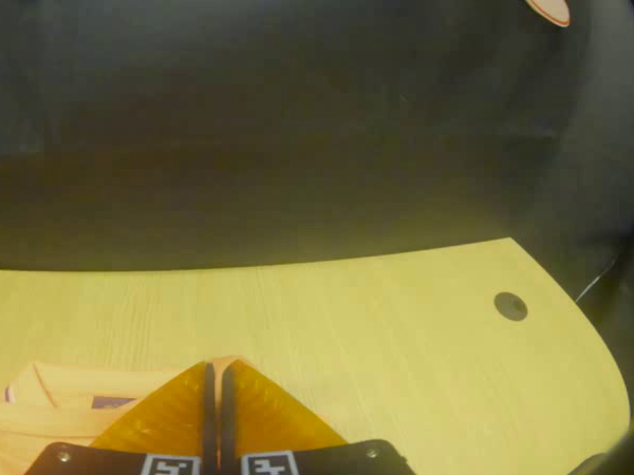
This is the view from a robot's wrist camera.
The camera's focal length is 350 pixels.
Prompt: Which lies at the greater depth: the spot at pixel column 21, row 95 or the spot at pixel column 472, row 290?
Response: The spot at pixel column 472, row 290.

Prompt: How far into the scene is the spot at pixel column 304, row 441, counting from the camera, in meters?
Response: 0.084 metres.

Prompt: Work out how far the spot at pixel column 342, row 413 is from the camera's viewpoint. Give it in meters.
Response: The spot at pixel column 342, row 413 sits about 0.244 metres away.

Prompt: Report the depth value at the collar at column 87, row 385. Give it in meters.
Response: Looks like 0.202 metres.

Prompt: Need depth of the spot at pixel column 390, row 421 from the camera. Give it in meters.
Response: The camera is 0.241 metres from the spot at pixel column 390, row 421.

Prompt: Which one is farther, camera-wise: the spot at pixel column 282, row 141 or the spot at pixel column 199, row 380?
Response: The farther one is the spot at pixel column 282, row 141.

